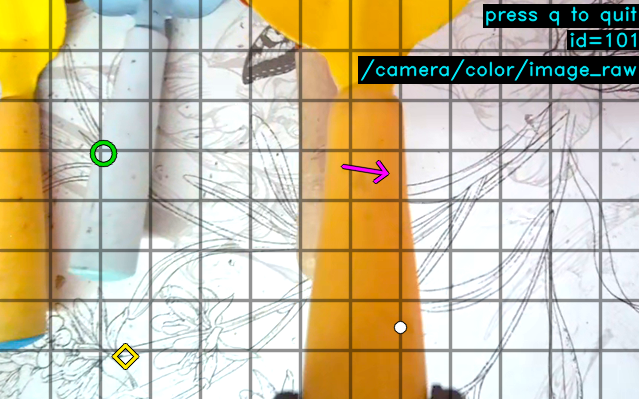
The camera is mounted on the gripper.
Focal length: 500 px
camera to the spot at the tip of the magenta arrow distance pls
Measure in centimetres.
Depth: 10.0 cm.

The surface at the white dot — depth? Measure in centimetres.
It's 8.6 cm away.

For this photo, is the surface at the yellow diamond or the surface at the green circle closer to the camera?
The surface at the green circle sits closer.

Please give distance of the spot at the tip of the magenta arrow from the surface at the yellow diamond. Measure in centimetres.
19.9 cm or so.

